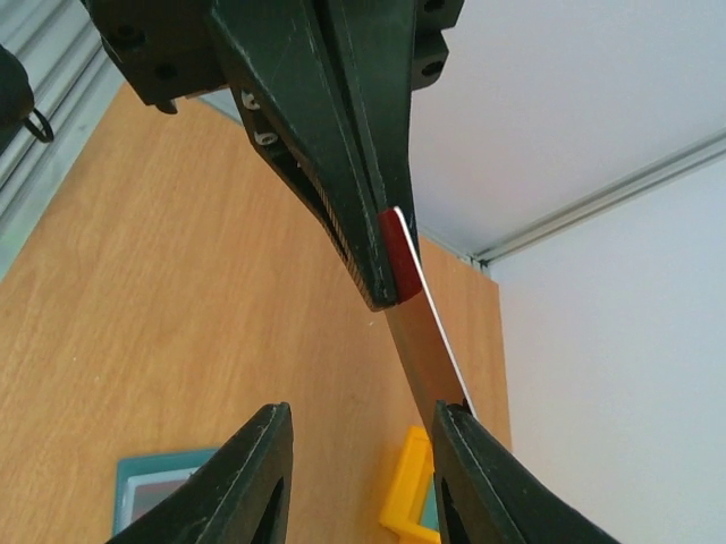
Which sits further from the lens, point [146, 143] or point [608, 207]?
point [608, 207]

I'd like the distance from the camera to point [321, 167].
0.098 meters

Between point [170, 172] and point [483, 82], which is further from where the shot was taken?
point [483, 82]

